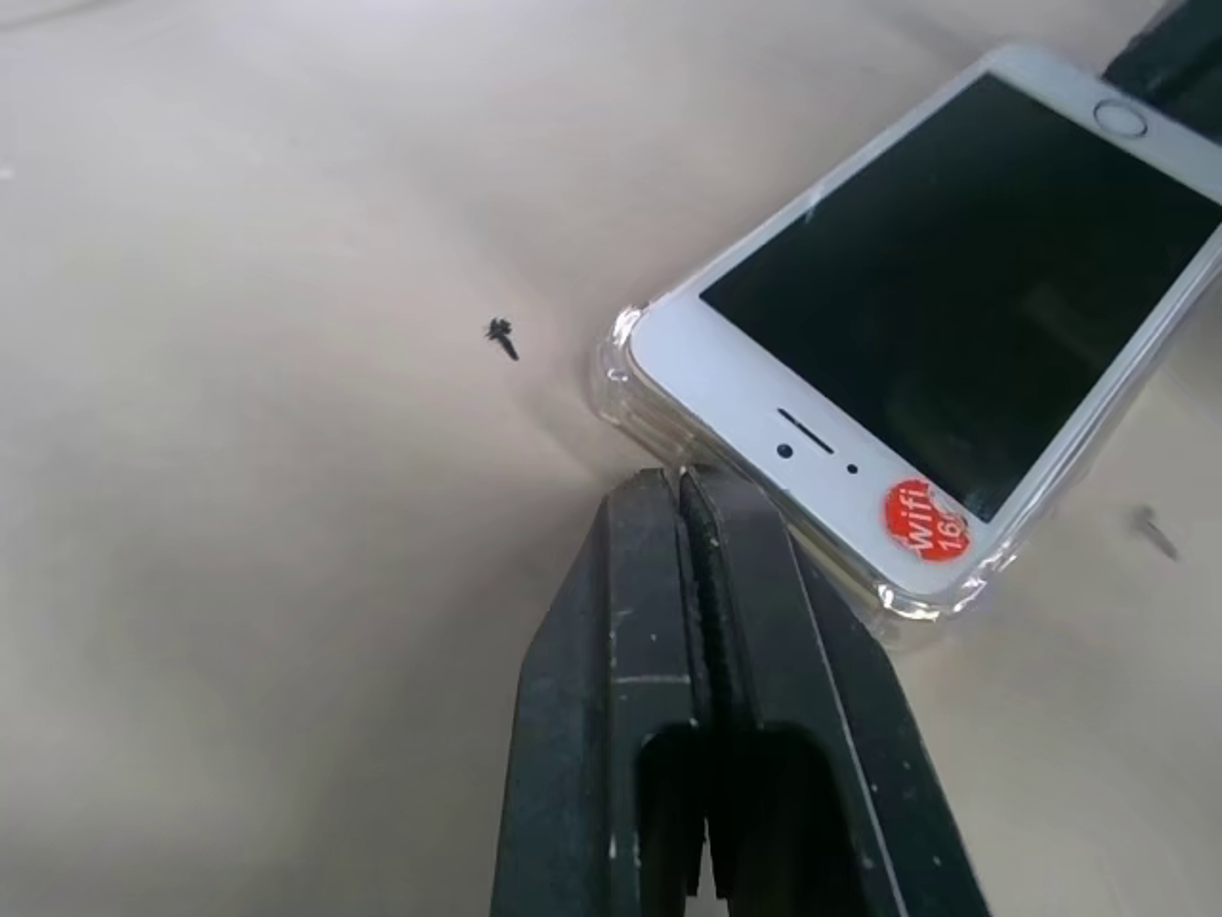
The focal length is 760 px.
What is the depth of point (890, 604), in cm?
9.5
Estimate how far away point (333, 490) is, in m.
0.100
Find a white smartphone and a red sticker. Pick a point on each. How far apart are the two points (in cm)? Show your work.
White smartphone: pixel (881, 363), depth ≈ 11.3 cm
Red sticker: pixel (930, 530), depth ≈ 9.9 cm
Difference across the image ≈ 2.4 cm
Depth difference = 11.3 - 9.9 = 1.4 cm
Straight-line distance = √(difference across the image² + depth difference²) = √(2.4² + 1.4²) = 2.8 cm
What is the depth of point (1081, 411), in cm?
11.1
